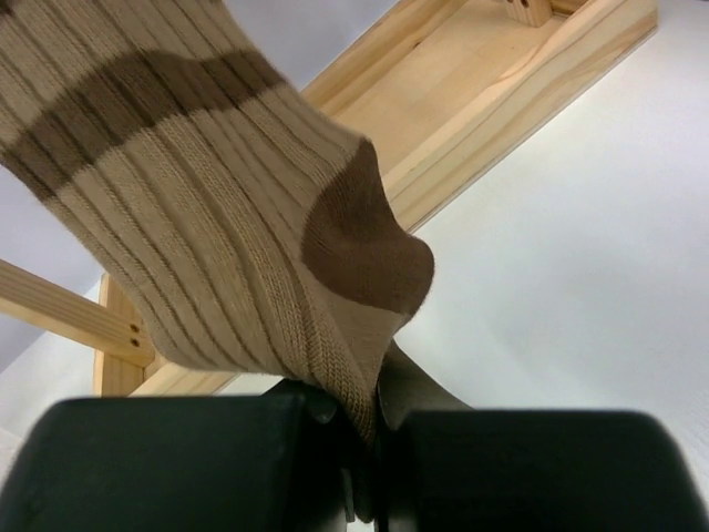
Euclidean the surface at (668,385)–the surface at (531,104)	212 mm.
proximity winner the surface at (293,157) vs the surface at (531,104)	The surface at (293,157).
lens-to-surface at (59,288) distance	414 mm.
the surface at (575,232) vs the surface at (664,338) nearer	The surface at (664,338).
